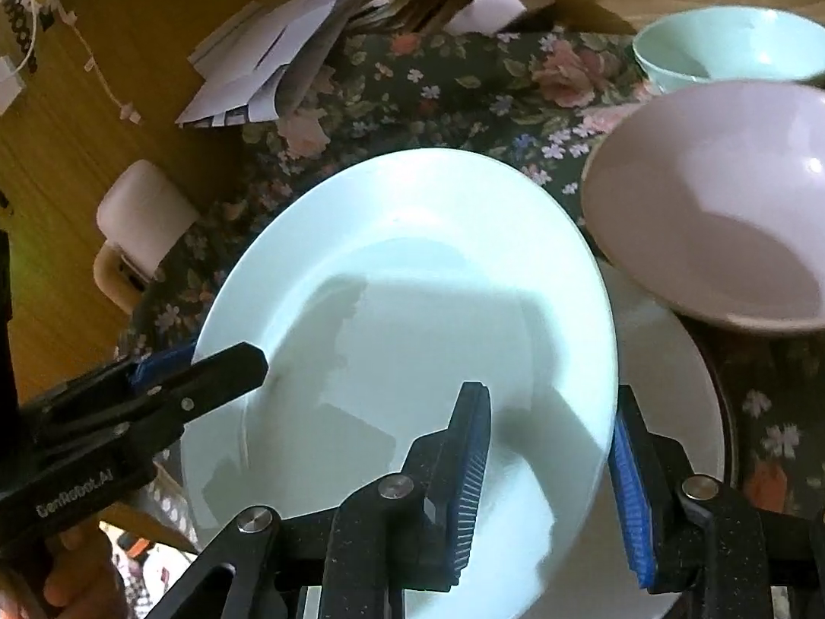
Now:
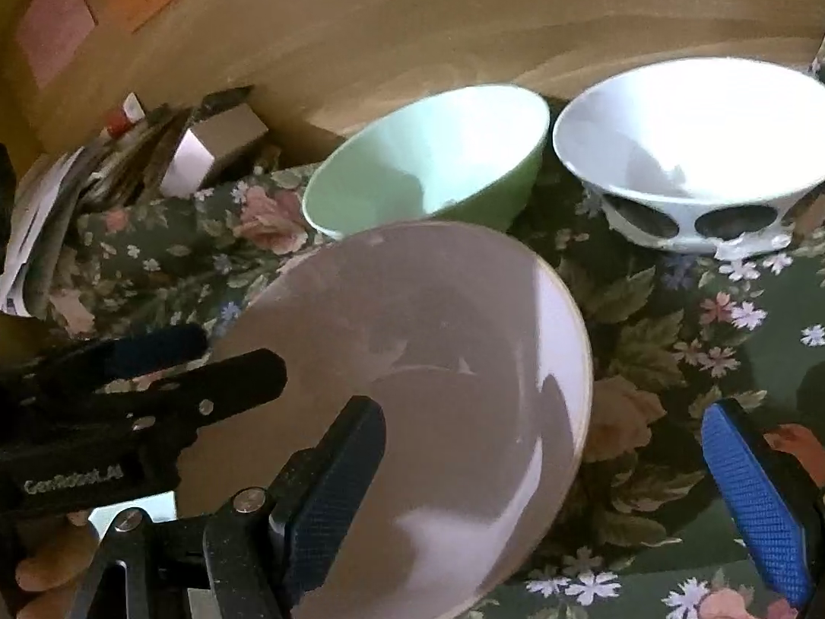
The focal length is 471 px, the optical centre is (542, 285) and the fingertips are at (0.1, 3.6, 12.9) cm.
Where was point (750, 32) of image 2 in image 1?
out of view
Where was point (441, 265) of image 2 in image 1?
[804, 115]
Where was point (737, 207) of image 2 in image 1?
out of view
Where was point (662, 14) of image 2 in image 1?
out of view
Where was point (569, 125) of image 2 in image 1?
out of view
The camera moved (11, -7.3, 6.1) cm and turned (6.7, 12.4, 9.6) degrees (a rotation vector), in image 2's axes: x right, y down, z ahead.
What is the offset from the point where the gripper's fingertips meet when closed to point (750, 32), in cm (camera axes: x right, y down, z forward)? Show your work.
Match in image 1: out of view, so can't triangulate
Depth by eye ≈ 24.7 cm
Right of the camera ≈ 13.3 cm
Down from the camera ≈ -16.1 cm
Offset = (right, down, depth) - fingertips = (13.3, -16.1, 24.7) - (0.1, 3.6, 12.9) = (13.2, -19.7, 11.8) cm
Between the fingers? no
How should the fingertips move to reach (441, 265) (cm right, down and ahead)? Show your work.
Match in image 1: (804, 115)
Lens distortion: too large to triangulate
Depth by eye ≈ 17.8 cm
Right of the camera = (x - centre x) × depth / focal length = (441 - 542) × 17.8 / 471 = -3.8 cm
Down from the camera = (y - centre y) × depth / focal length = (265 - 285) × 17.8 / 471 = -0.8 cm
Offset = (right, down, depth) - fingertips = (-3.8, -0.8, 17.8) - (0.1, 3.6, 12.9) = (-3.9, -4.4, 4.9) cm
Between the fingers? no
